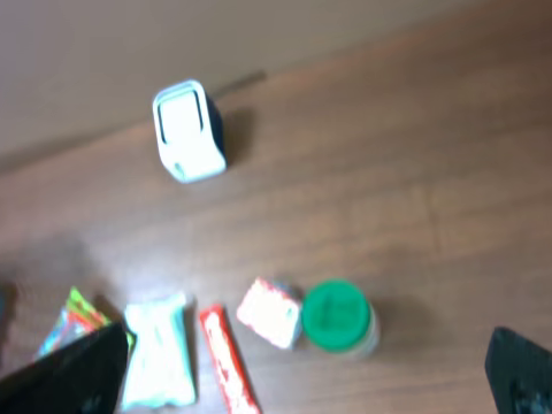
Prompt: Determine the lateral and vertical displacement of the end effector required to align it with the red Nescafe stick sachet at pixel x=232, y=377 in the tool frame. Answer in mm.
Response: Left 87 mm, down 286 mm.

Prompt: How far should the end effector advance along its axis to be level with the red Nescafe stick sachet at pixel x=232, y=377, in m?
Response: 0.234 m.

